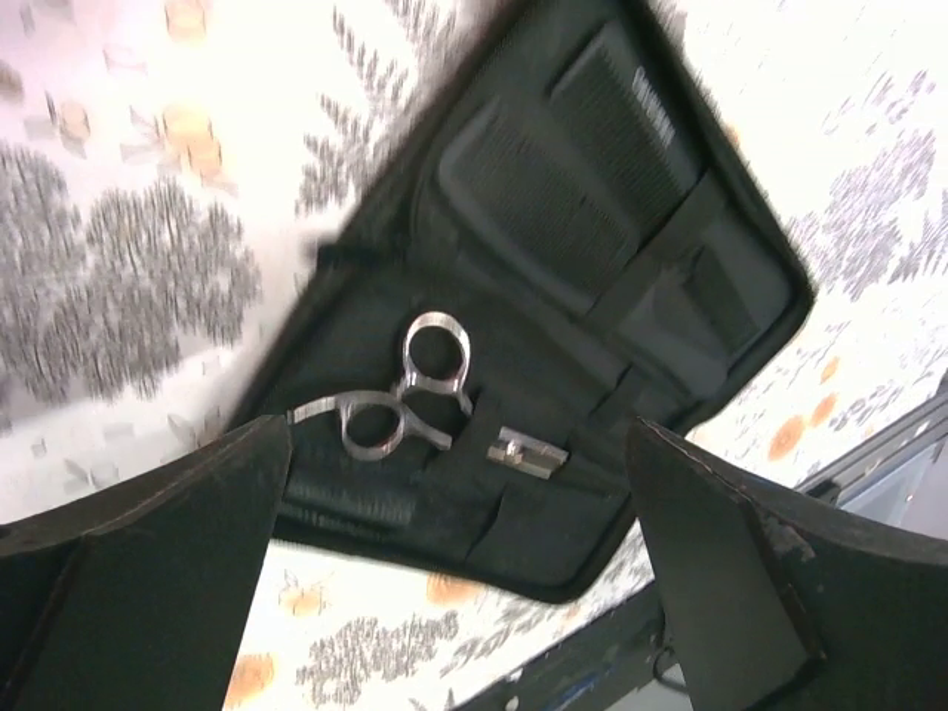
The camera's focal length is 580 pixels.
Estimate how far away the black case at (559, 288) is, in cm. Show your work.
Real size ~ 20.5 cm
Opposite edges: (357, 554), (703, 101)
Size in the image = sqrt((703 - 357)**2 + (554 - 101)**2) = 570 px
Distance from the camera = focal length * real size / size in the image = 580 * 20.5 / 570 = 20.9 cm
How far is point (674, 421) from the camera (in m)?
0.306
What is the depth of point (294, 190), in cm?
16.6
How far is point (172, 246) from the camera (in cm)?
15.7
